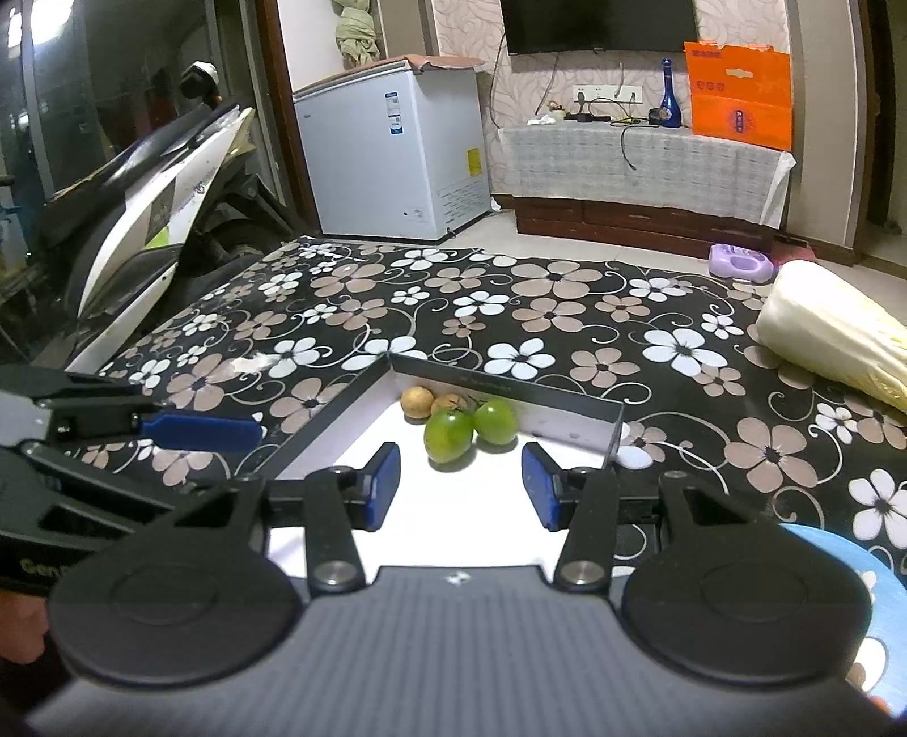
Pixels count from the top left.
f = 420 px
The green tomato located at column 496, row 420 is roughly 0.025 m across.
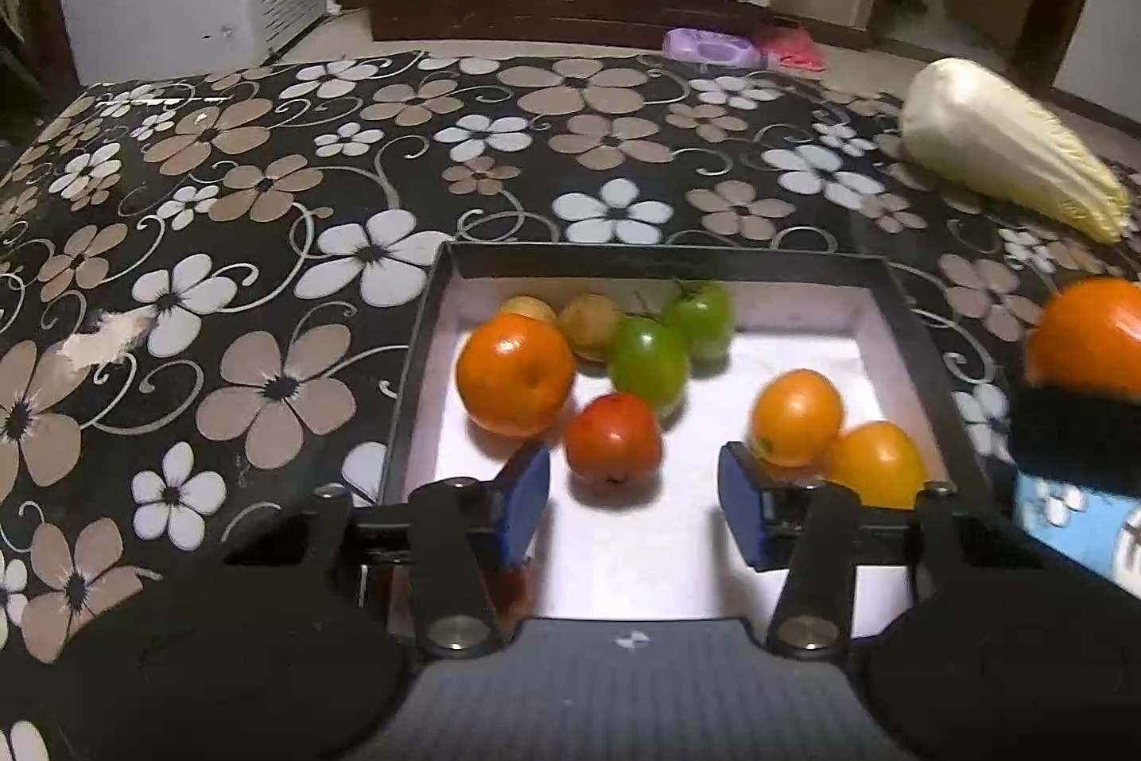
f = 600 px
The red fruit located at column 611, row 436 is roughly 0.029 m across.
